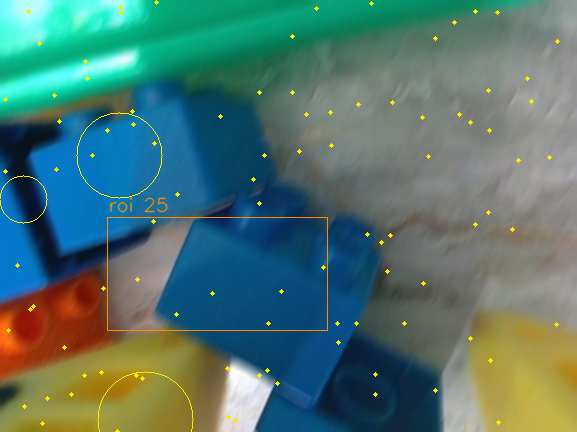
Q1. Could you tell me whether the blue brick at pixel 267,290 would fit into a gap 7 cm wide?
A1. yes

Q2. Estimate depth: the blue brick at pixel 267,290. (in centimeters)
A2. 7.1 cm

